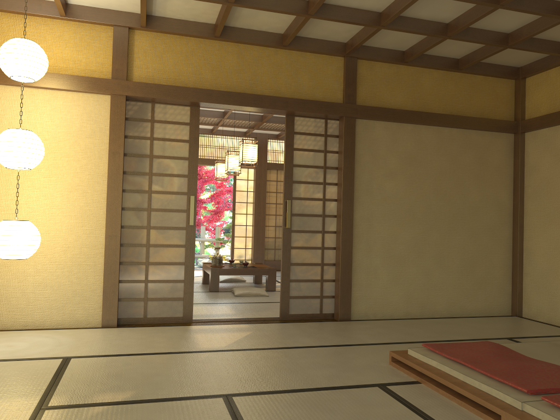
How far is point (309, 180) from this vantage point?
17.6ft

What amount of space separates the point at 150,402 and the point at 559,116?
5.08 meters

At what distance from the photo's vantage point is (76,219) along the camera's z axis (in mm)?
4590

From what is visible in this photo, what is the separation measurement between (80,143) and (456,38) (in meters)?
3.79

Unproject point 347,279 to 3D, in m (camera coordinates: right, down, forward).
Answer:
(0.74, 0.75, 5.28)

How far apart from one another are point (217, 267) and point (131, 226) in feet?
8.89

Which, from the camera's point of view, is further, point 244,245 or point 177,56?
point 244,245

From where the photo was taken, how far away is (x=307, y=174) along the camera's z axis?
5372mm

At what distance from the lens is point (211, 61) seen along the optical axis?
4.97 metres

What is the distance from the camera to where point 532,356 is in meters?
3.41

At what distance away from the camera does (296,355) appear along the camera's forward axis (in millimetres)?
3782

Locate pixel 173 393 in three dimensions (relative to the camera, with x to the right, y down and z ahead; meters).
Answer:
(-0.63, 1.09, 2.87)

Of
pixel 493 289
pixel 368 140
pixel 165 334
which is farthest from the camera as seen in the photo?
pixel 493 289

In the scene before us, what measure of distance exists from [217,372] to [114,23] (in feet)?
11.1

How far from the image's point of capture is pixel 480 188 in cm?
584

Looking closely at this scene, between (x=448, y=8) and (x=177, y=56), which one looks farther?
(x=177, y=56)

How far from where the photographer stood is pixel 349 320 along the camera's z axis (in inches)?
208

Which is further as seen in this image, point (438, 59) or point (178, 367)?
point (438, 59)

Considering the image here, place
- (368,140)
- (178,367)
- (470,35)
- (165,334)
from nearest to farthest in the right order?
(178,367)
(165,334)
(470,35)
(368,140)

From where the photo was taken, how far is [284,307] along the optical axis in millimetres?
5257

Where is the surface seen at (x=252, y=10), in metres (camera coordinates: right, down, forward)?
(-0.26, -1.88, 4.58)

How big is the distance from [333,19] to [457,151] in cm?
234

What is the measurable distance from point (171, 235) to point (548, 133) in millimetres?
4391
